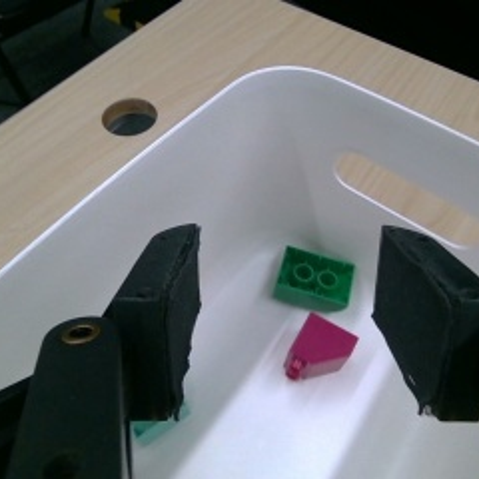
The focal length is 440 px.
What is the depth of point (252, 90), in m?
0.202
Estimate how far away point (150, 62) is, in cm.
43.4
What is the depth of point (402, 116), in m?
0.192
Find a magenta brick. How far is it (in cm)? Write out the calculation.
Position in the image: (326, 344)
Edges: (306, 375), (334, 325)
Size in the image = √((334 - 306)² + (375 - 325)²) = 57 px
True size ≈ 3.4 cm
Depth = focal length · true size / size in the image = 440 · 3.4 / 57 = 26.2 cm
